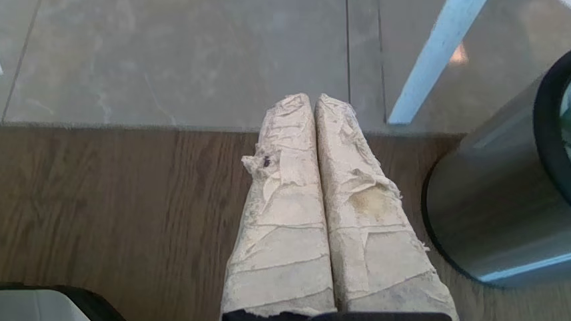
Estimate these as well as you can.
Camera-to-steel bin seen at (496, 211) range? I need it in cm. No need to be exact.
50 cm

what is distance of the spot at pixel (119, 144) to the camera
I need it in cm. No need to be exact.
75 cm

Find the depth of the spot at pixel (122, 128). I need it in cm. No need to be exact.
76 cm

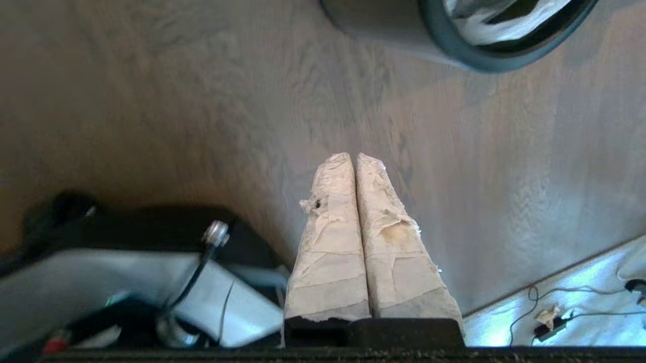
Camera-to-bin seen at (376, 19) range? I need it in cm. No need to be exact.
41 cm

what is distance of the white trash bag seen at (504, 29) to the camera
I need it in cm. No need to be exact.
30 cm

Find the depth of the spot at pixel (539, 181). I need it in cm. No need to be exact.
94 cm

